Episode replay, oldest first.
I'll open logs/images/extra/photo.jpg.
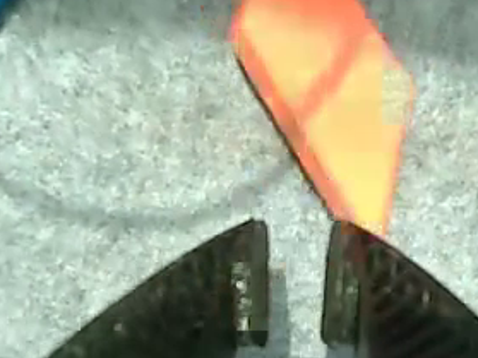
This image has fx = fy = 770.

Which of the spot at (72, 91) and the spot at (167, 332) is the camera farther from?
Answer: spot at (72, 91)
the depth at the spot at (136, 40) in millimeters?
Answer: 157
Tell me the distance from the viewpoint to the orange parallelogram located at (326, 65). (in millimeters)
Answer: 152
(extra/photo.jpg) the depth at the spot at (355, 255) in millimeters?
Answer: 125
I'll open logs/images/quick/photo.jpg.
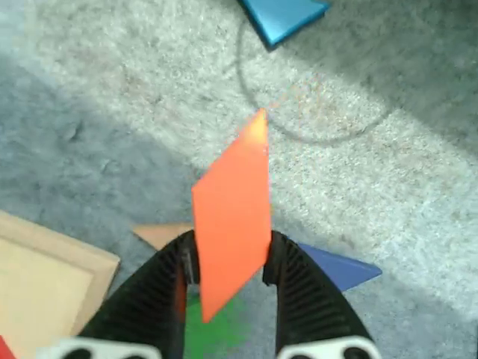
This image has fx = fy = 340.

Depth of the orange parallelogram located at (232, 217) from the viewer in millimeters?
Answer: 114
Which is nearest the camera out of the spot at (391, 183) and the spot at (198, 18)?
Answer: spot at (198, 18)
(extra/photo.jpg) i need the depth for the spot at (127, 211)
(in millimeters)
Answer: 160
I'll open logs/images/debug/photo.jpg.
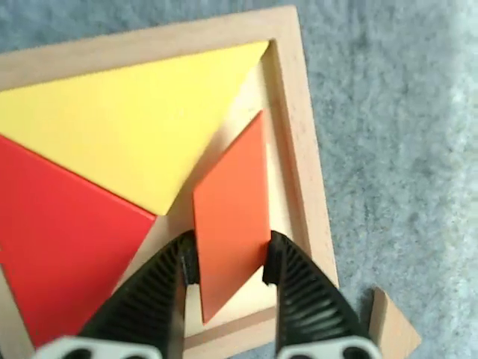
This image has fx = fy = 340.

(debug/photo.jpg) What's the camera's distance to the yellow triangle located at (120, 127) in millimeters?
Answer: 107
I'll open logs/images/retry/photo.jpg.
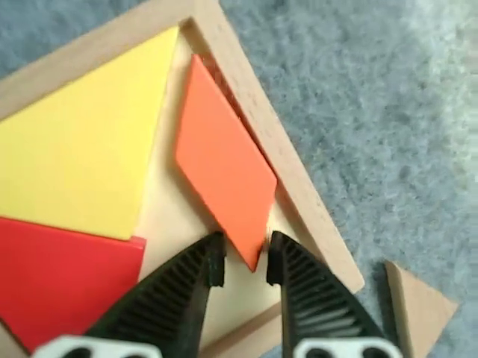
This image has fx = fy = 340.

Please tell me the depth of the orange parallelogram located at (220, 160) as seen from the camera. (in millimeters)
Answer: 111
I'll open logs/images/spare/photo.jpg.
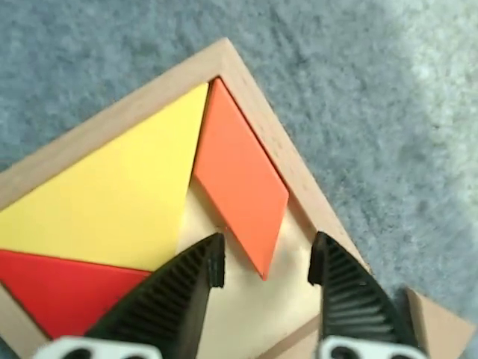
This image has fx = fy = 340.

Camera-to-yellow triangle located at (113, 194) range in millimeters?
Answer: 114
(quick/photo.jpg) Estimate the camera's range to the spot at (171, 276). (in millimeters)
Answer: 100
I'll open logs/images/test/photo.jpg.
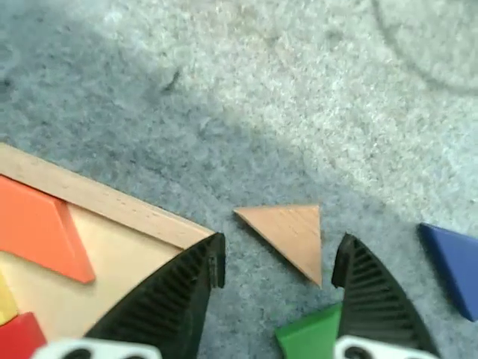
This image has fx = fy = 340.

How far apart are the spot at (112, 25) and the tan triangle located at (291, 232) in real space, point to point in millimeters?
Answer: 111
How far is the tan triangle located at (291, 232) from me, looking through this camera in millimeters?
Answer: 136
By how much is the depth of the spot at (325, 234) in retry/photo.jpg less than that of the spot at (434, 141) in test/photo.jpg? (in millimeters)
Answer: 24
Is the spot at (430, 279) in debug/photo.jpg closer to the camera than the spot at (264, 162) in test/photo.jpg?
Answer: no
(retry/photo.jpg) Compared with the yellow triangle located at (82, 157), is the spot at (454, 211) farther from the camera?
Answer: yes
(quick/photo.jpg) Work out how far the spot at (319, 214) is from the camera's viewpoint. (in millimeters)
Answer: 198
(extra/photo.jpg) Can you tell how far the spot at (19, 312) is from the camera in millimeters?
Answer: 162
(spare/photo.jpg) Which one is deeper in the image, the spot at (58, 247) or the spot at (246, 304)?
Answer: spot at (246, 304)
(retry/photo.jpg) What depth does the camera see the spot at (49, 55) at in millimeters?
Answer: 97
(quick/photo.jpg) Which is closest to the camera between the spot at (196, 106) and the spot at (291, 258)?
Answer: spot at (291, 258)
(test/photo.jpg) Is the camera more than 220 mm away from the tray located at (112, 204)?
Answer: no
